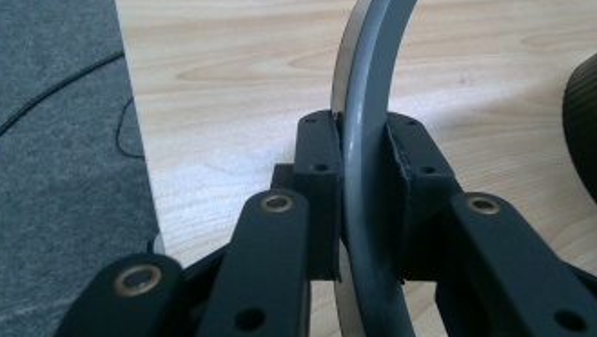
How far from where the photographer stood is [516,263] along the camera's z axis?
58 mm

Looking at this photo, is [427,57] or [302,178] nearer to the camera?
[302,178]

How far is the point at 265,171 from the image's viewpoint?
251 mm

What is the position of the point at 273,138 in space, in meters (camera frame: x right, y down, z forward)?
(-0.016, -0.020, 0.259)

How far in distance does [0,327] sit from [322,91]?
773mm

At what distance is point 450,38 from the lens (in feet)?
1.04

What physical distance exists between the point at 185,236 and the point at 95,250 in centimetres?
65.9

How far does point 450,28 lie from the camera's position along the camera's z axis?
0.32 m

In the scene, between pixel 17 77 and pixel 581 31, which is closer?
pixel 581 31

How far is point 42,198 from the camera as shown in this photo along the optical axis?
2.632ft

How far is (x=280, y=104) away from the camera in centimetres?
26.7

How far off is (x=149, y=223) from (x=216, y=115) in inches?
25.04

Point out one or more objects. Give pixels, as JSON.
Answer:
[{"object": "grey ring", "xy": [365, 116]}, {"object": "thin cable", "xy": [17, 122]}]

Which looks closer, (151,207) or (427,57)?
(427,57)

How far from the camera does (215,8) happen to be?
279 millimetres

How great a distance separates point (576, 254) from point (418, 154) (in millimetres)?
276

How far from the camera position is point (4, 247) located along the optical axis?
0.77 meters

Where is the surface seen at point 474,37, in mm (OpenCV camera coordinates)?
(152, -113, 323)
